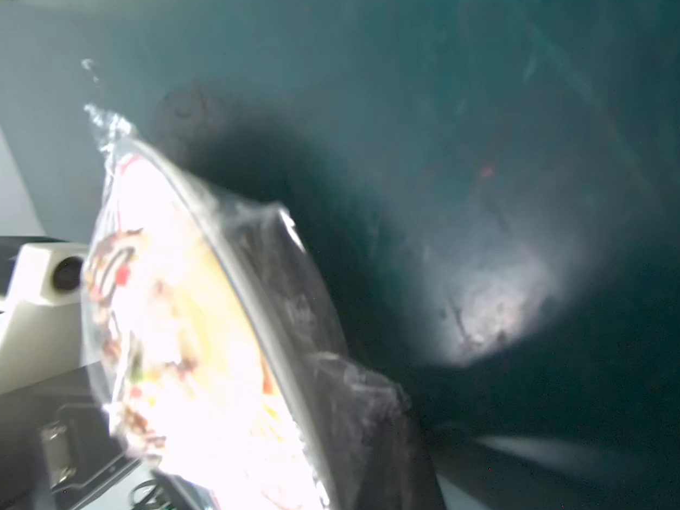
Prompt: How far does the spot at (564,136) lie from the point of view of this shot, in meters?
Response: 0.050 m

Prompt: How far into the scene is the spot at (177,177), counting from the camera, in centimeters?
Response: 9.9 cm

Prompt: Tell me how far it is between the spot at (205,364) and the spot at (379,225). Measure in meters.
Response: 0.057 m

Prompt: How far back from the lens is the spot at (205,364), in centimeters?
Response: 10.1 cm

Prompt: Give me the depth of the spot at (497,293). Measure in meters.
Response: 0.066 m

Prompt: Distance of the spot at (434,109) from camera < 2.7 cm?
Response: No

